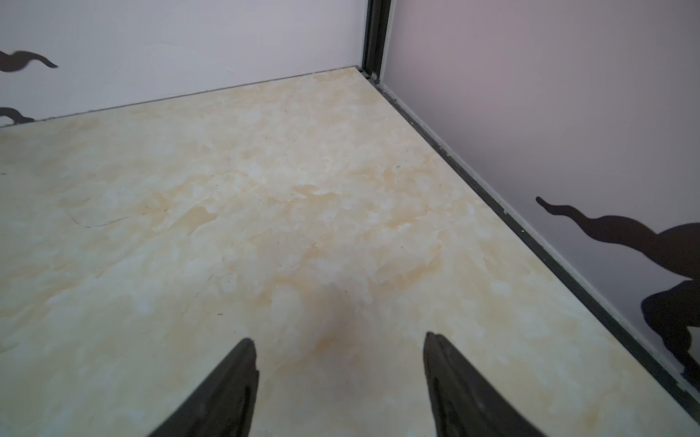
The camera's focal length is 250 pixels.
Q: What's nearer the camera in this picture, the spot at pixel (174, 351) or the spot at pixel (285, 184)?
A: The spot at pixel (174, 351).
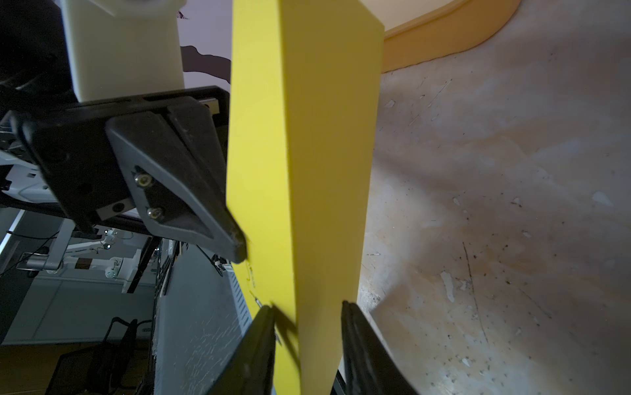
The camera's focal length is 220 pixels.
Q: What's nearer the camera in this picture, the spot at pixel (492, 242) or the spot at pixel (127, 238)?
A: The spot at pixel (492, 242).
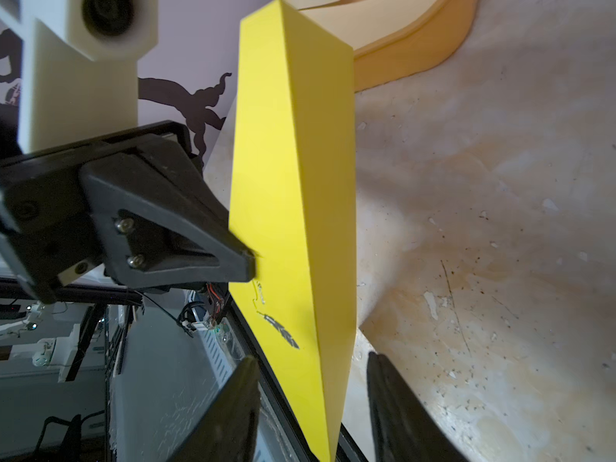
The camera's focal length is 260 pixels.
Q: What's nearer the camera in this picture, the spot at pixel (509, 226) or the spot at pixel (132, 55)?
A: The spot at pixel (132, 55).
